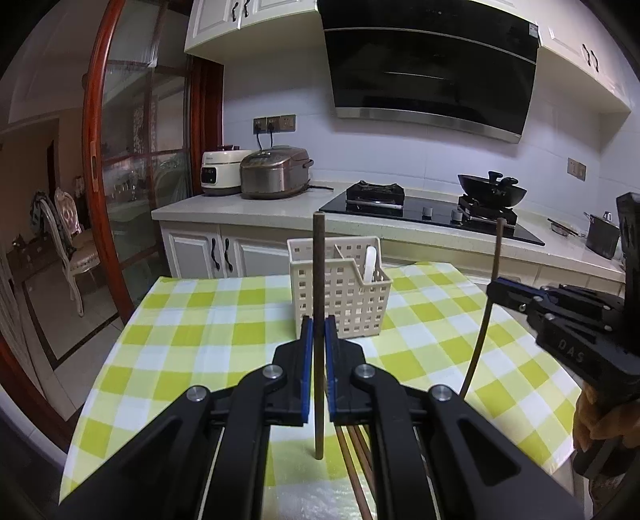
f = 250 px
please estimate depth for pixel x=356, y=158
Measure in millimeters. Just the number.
1151

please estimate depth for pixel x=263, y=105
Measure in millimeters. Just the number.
1154

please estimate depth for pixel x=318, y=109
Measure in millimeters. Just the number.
1091

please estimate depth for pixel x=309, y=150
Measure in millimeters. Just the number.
1200

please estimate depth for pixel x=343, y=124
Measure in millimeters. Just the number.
1093

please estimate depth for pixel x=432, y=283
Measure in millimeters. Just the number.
556

